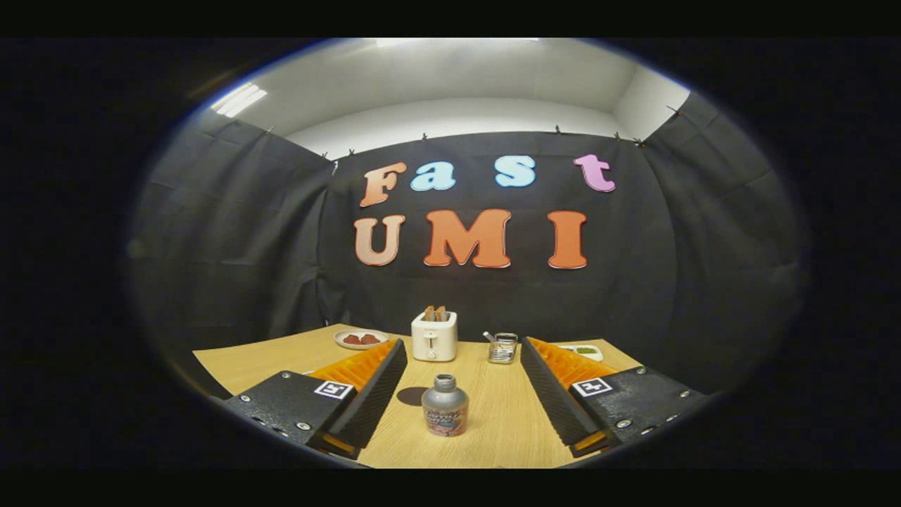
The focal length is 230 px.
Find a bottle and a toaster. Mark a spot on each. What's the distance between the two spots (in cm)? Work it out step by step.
Bottle: at (445, 406), depth ≈ 28.1 cm
Toaster: at (434, 336), depth ≈ 66.1 cm
Gap in the image plane ≈ 5.2 cm
Depth gap = 66.1 - 28.1 = 38.0 cm
Total distance = sqrt(gap in the image plane^2 + depth gap^2) = sqrt(5.2^2 + 38.0^2) = 38.4 cm
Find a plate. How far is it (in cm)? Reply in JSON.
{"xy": [342, 342], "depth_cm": 73.5}
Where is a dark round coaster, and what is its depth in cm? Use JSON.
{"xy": [412, 396], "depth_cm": 44.6}
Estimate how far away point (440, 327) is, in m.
0.670
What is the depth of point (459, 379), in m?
0.564
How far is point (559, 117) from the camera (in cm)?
121.5
